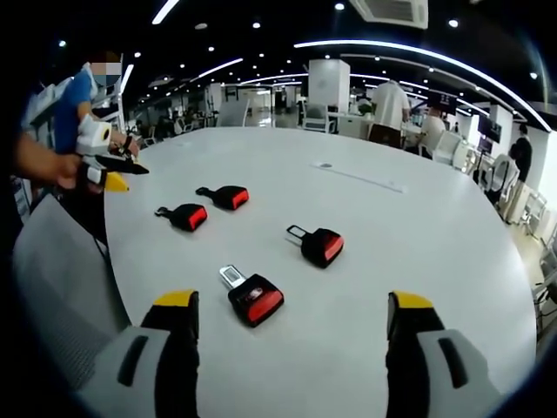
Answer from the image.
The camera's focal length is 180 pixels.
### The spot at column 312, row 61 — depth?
I'd estimate 404 cm.

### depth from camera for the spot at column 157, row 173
It's 58 cm away.

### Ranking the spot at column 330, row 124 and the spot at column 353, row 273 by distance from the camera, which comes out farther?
It's the spot at column 330, row 124.

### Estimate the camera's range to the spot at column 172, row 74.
Its depth is about 424 cm.

